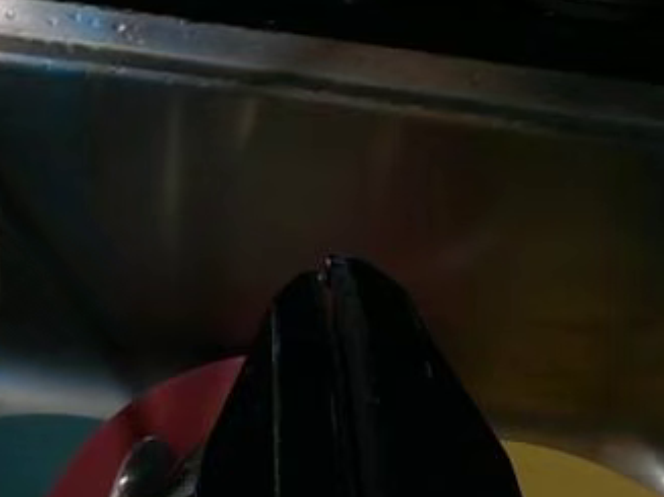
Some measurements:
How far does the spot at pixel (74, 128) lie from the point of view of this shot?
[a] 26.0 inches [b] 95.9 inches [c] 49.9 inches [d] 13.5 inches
[d]
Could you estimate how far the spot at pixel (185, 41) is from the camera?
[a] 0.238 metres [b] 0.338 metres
[b]
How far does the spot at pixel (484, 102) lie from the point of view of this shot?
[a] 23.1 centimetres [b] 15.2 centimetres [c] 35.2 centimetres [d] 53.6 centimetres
[c]
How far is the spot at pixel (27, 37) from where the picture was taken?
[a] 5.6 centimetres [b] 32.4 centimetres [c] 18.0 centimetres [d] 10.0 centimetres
[b]
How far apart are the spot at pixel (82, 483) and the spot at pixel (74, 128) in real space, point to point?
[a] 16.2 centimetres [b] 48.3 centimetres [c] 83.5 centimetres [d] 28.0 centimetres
[a]
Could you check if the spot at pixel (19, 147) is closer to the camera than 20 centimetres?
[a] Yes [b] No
[b]
